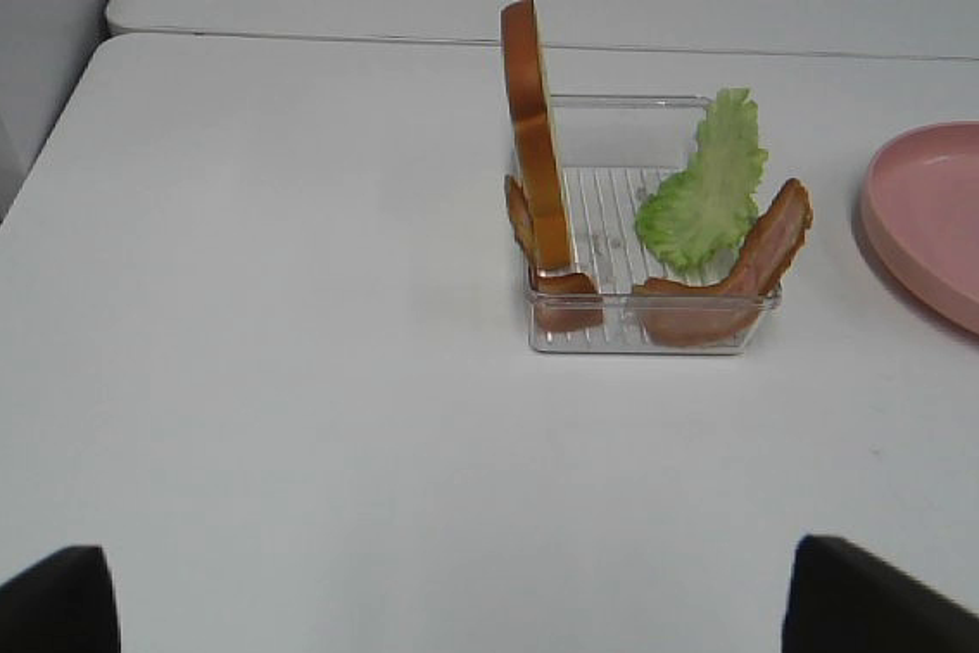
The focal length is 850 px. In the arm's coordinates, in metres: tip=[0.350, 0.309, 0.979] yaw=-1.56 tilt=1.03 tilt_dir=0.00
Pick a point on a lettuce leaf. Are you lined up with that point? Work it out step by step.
Lettuce leaf: pixel (701, 211)
Where the gripper would land if lowered vertically: below the picture
Offset right in the picture ≈ 0.164 m
Offset up in the picture ≈ 0.349 m
Picture right, in the arm's axes = (cos(yaw), sin(yaw)) = (cos(-1.56), sin(-1.56)) = (0.011, -1.000)
Picture up, in the arm's axes = (-sin(yaw), cos(yaw)) = (1.000, 0.011)
Move = offset right * picture right + offset up * picture up = 0.164 * (0.011, -1.000) + 0.349 * (1.000, 0.011) = (0.351, -0.160) m
Goal = tip + move = (0.350, 0.309) + (0.351, -0.160) = (0.701, 0.149) m
Distance to move = sqrt(0.351^2 + (-0.160)^2) = 0.386 m
Lined up (within 0.02 m)? 0.386 >= 0.02, so no
